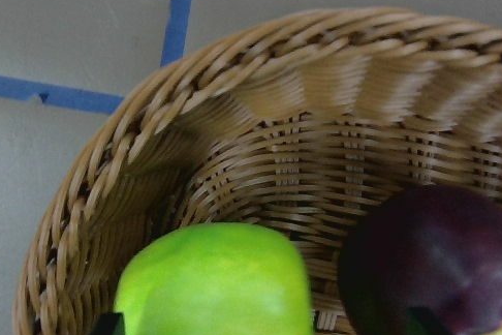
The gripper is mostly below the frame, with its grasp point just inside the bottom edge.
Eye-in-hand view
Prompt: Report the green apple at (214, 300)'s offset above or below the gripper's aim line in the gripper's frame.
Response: Up by 0.8 centimeters.

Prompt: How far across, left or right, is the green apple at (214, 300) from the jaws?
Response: Left by 1.6 centimeters.

